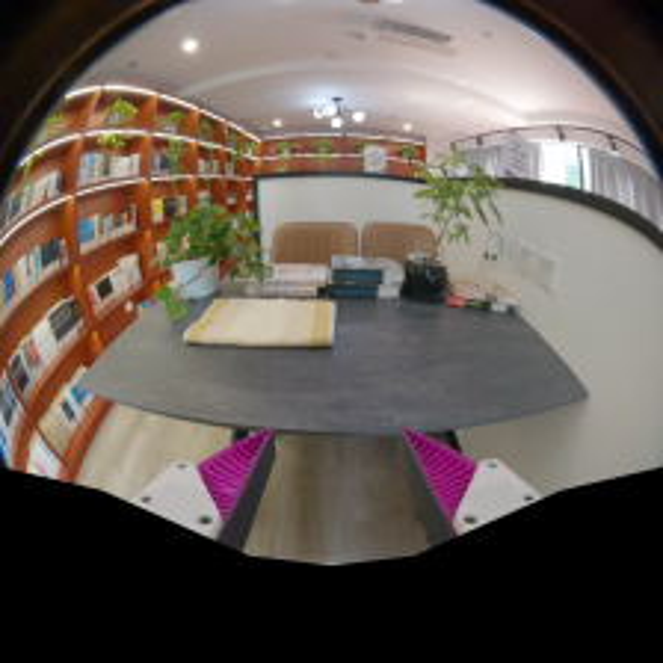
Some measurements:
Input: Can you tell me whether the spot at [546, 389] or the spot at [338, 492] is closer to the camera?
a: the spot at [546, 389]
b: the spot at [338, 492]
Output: a
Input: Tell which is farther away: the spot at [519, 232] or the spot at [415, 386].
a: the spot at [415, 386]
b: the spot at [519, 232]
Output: b
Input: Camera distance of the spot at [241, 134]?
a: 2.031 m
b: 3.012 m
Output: b
